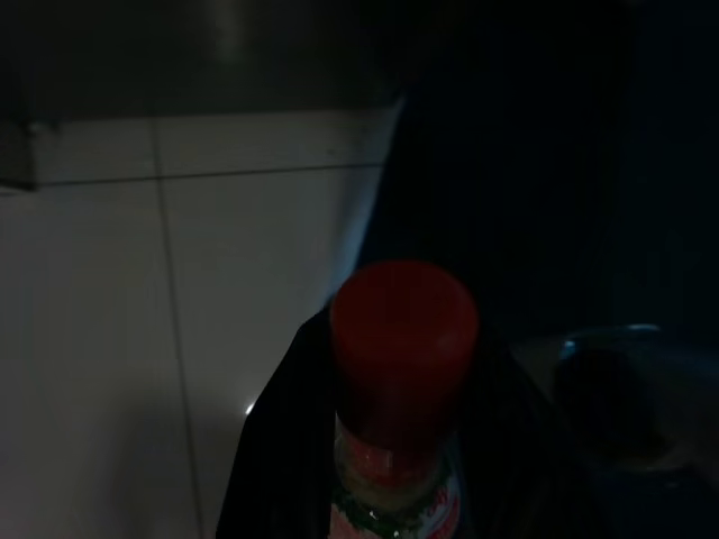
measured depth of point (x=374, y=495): 0.10 m
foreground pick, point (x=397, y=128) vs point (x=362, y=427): Point (x=362, y=427)
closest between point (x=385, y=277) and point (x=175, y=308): Point (x=385, y=277)
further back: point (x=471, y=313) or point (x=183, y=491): Point (x=183, y=491)
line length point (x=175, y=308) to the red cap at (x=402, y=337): 0.62 m
